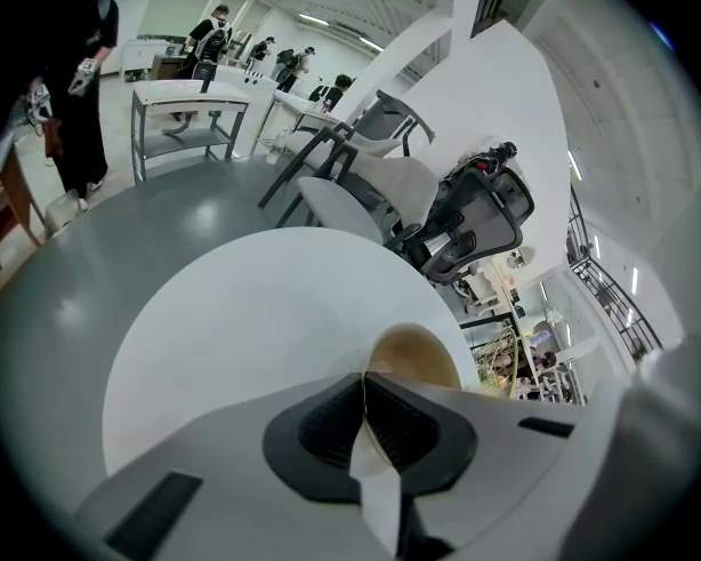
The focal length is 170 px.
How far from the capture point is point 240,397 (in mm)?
91

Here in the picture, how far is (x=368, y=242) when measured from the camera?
255 millimetres

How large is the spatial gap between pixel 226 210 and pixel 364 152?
0.817 m

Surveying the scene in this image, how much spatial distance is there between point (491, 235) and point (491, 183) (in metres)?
0.293

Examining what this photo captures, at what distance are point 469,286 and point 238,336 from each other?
3.374 meters

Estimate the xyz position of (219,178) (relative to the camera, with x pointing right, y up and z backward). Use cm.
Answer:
(-86.4, 67.1, -89.9)

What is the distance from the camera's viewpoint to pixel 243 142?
1.490 meters

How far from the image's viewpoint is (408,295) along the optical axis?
0.255 m

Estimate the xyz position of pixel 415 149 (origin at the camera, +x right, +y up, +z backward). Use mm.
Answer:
(622, 1305, -1407)

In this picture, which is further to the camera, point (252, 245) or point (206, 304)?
point (252, 245)

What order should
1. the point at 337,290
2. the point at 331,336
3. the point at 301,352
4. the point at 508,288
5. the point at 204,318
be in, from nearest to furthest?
the point at 204,318
the point at 301,352
the point at 331,336
the point at 337,290
the point at 508,288

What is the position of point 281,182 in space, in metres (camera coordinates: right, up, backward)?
(-0.387, 0.548, -0.861)

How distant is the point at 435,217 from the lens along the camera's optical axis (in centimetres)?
101.1

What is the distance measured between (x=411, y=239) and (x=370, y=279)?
1014mm

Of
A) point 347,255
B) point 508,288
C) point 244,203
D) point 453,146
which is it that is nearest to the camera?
point 347,255

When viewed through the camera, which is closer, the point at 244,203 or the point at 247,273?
the point at 247,273

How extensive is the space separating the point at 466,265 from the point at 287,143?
1.370m

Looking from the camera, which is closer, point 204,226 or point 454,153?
point 204,226

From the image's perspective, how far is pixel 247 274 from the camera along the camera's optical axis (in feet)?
0.436

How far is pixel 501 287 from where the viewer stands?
241.1 cm

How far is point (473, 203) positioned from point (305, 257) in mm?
1065

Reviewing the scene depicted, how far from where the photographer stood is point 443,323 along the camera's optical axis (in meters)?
0.283

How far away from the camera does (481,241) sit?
866mm
